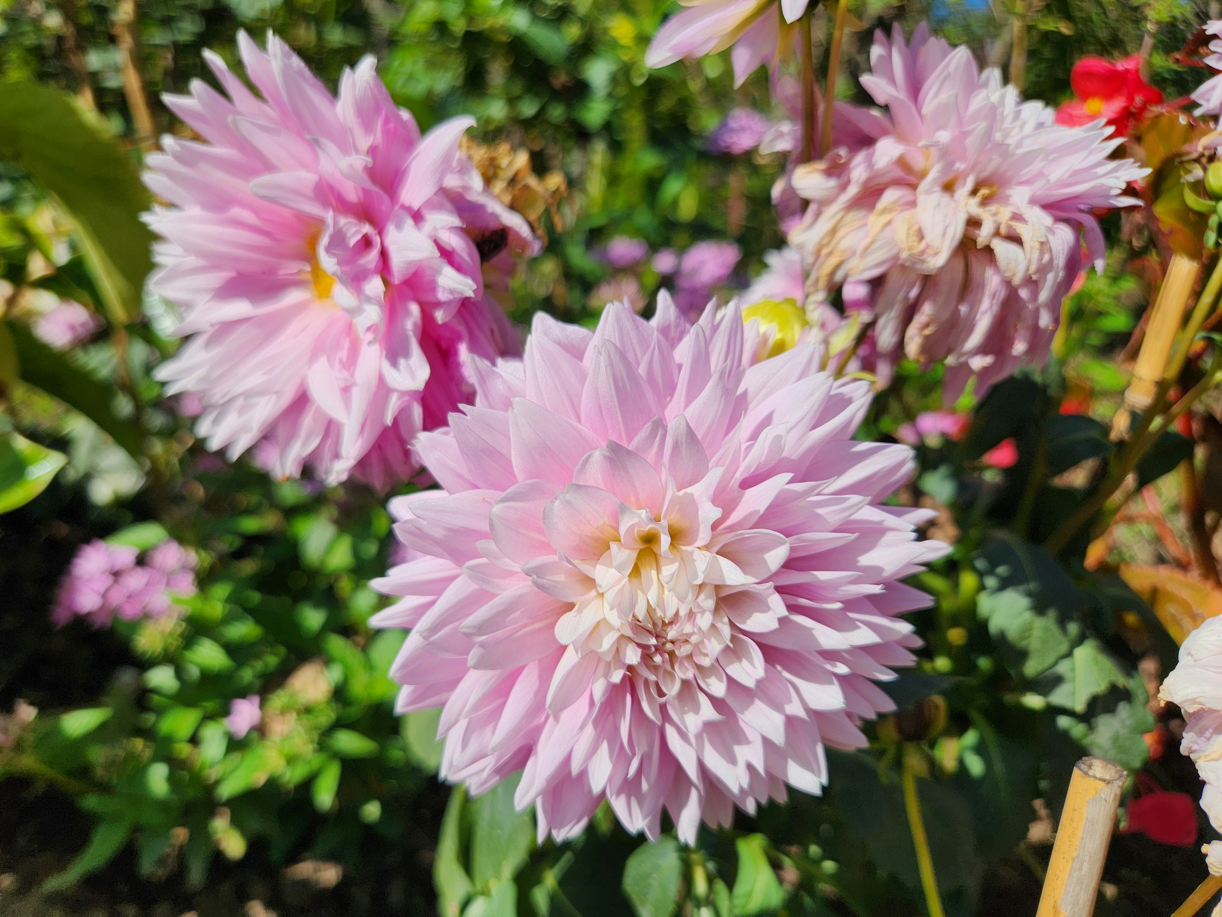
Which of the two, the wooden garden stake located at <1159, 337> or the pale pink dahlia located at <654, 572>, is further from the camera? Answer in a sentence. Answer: I'd go with the wooden garden stake.
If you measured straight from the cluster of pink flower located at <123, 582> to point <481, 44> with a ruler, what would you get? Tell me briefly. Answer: About 43.1 cm apart.
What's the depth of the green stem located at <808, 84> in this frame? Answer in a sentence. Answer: The green stem located at <808, 84> sits about 27.5 cm away.
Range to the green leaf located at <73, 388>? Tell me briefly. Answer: 37.4 cm from the camera.
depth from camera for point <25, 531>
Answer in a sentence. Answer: Point <25, 531> sits about 71.9 cm away.
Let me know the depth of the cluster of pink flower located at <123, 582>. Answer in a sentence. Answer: I'd say 52.9 cm.
